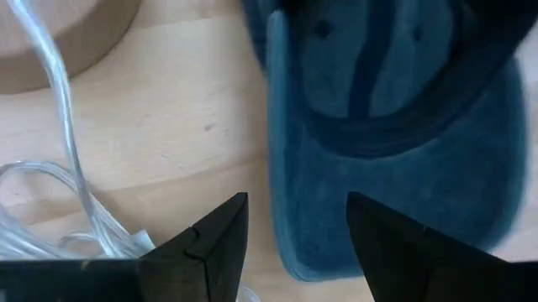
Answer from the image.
the blue hat at (397, 106) distance (gripper tips) - 0.11 meters.
